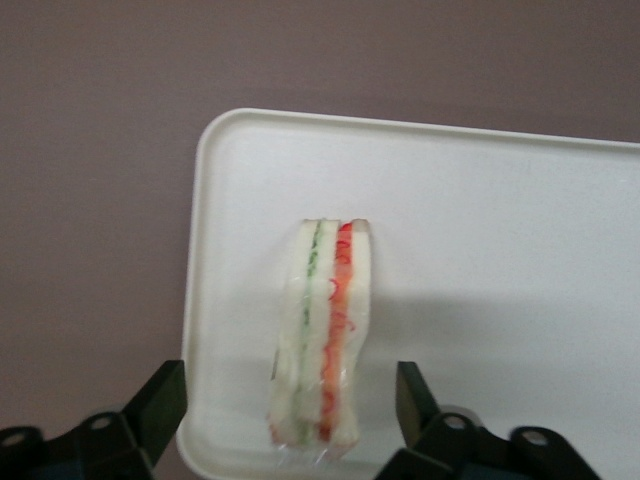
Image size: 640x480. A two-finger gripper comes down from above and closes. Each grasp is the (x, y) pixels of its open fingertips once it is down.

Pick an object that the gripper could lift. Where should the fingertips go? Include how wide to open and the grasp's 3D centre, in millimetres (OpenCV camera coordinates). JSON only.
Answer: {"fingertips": [[255, 363], [381, 365]], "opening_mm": 70, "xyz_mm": [-3, 66, 215]}

